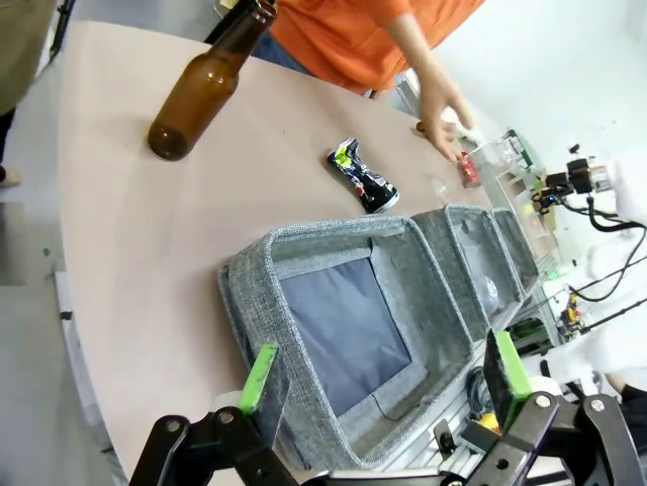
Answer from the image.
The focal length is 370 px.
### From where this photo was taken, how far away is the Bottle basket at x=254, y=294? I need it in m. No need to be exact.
The depth is 0.30 m.

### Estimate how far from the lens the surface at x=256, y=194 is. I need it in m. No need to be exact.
About 0.44 m from the camera.

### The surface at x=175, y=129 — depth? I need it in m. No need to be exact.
Estimated at 0.34 m.

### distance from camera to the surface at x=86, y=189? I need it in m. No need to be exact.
0.30 m or so.

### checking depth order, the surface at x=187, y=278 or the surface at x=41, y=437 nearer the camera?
I'd say the surface at x=187, y=278.

